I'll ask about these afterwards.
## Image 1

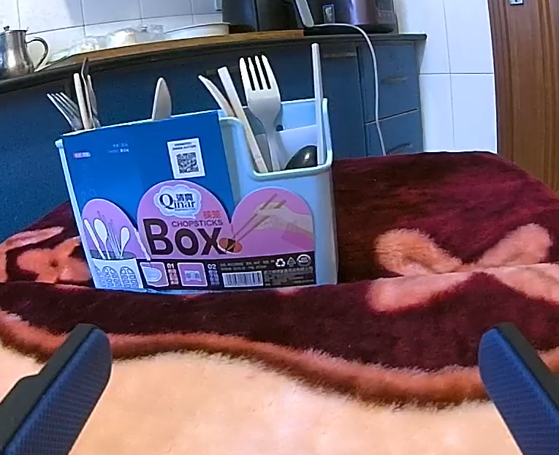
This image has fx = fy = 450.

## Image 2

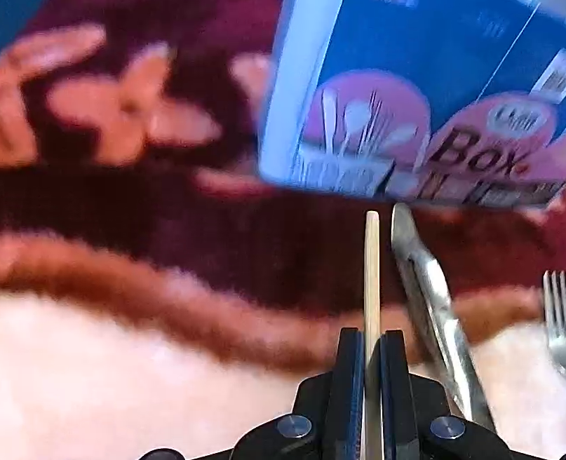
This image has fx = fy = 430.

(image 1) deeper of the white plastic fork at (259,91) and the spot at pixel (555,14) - the spot at pixel (555,14)
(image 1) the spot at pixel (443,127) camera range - 60 inches
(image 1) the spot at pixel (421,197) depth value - 16 inches
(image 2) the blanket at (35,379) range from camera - 5 inches
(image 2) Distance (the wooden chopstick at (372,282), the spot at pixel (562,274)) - 5 inches
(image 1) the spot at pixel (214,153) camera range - 10 inches
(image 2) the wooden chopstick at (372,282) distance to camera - 5 inches
